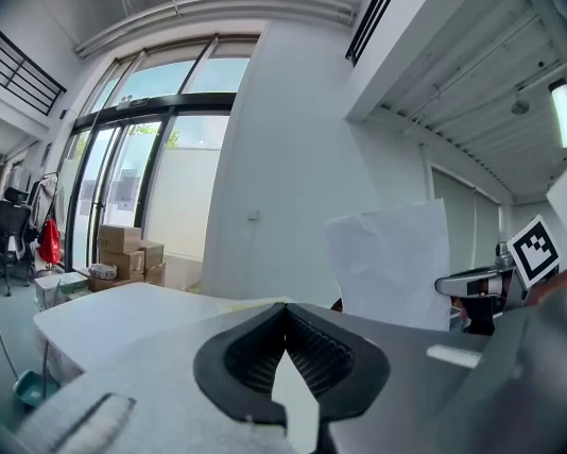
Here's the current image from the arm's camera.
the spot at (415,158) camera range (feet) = 5
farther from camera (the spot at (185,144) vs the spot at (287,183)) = spot at (185,144)
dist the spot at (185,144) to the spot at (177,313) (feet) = 6
